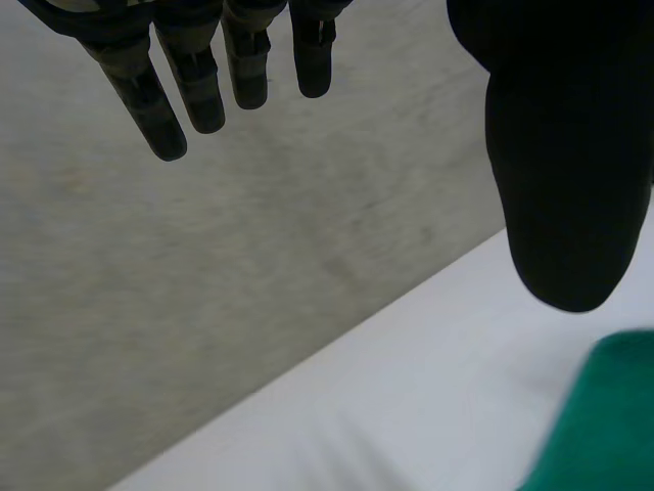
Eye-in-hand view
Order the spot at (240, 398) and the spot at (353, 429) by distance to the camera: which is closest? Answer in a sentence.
The spot at (353, 429) is nearer.

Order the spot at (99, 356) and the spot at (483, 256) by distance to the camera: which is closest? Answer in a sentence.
The spot at (99, 356) is nearer.

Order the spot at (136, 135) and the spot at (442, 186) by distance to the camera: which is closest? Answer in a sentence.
The spot at (136, 135) is nearer.

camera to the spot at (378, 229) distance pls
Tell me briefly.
Around 28 inches.

